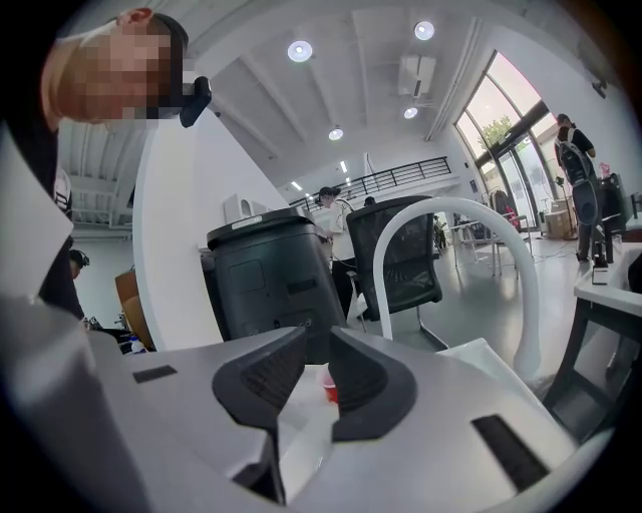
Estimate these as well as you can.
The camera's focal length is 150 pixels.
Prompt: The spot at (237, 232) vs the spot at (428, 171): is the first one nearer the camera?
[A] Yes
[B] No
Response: A

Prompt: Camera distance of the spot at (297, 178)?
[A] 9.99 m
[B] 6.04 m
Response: B

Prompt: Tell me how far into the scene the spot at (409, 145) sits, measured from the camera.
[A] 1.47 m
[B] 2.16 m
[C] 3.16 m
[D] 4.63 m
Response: D

